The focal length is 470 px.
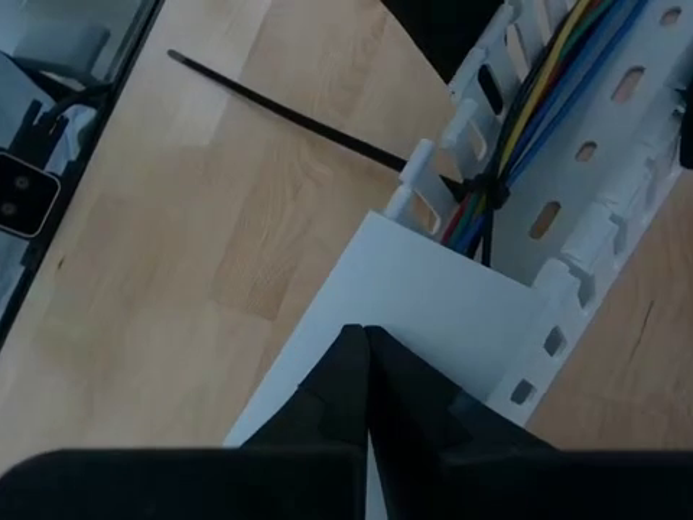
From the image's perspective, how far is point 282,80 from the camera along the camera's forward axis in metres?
0.23

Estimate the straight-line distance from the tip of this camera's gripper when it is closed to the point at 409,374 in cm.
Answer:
3.1

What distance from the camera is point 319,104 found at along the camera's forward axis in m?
0.21

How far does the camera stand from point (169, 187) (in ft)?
0.81

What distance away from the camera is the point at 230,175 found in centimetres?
22.6

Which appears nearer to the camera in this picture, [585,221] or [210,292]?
[585,221]

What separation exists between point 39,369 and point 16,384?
24 millimetres

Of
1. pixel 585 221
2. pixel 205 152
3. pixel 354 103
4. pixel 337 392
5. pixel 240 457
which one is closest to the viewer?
pixel 240 457

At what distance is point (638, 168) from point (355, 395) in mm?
78

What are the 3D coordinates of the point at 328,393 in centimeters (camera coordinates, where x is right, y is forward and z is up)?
(-0.3, 7.1, -2.0)

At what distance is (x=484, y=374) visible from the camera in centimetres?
9.3

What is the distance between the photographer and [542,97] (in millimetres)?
115

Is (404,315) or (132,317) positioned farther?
(132,317)

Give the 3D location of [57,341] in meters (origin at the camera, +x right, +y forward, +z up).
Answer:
(-0.167, 0.261, -0.047)

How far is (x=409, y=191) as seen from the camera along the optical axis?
0.11 metres

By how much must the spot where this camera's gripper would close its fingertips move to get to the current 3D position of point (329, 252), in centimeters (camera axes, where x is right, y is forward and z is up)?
(-1.2, 7.6, 2.2)

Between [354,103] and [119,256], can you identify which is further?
[119,256]

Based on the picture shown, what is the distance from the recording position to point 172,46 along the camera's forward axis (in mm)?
281

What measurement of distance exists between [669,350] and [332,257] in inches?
4.33

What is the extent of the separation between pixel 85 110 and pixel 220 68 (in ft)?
0.39

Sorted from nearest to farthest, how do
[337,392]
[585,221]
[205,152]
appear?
[337,392] < [585,221] < [205,152]

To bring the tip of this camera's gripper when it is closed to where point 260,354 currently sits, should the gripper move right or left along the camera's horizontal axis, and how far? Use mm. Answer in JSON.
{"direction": "left", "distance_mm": 40}

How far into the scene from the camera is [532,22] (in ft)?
0.39

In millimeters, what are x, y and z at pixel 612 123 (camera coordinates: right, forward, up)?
(60, 108, 31)

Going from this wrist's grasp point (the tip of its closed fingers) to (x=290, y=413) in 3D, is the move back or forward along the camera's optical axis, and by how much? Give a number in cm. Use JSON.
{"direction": "back", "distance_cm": 4.5}

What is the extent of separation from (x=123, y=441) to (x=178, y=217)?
0.11 metres

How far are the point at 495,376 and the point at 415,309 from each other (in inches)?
0.81
